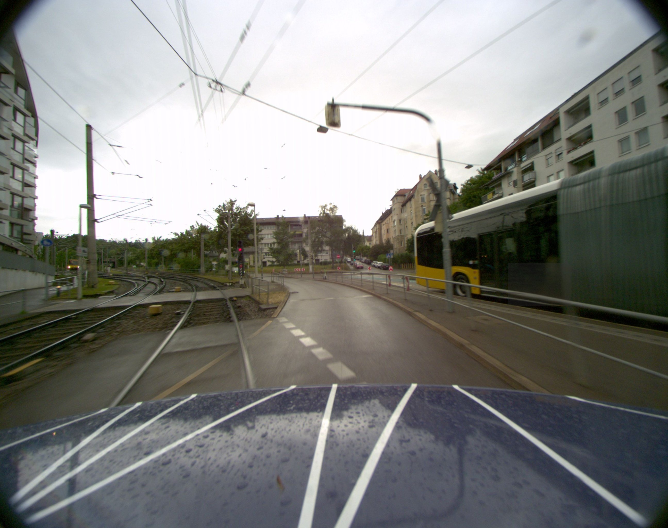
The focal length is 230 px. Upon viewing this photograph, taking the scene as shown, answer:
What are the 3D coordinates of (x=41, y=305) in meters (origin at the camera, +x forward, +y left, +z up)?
(11.44, 14.35, -1.87)

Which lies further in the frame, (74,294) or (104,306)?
(74,294)

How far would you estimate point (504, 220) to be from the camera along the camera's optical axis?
22.2ft

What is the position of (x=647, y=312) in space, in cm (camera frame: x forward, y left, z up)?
(416, -553, -82)

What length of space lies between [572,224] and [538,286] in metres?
1.63

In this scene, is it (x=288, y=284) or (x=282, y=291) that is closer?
(x=282, y=291)

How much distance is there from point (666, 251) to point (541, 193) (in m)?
2.51

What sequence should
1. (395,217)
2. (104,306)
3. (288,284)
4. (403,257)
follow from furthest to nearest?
(395,217) > (403,257) > (288,284) > (104,306)

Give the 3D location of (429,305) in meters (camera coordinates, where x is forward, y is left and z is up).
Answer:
(7.62, -3.05, -1.26)

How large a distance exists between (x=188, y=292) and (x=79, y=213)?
7234mm

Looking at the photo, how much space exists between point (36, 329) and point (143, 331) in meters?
4.20

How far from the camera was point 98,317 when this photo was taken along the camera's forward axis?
9.33m

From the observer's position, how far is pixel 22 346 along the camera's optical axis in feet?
19.7

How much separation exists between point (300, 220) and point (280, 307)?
65051 millimetres

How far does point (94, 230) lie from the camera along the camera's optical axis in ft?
59.1

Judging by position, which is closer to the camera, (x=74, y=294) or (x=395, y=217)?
(x=74, y=294)

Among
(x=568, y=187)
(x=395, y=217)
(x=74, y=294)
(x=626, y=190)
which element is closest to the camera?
(x=626, y=190)

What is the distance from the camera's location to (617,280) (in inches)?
177

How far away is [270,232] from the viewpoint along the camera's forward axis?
72.1 m

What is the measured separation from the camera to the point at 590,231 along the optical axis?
488 cm

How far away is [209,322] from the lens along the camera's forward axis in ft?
26.7

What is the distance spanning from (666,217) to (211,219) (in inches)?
952

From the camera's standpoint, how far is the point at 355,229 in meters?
54.2
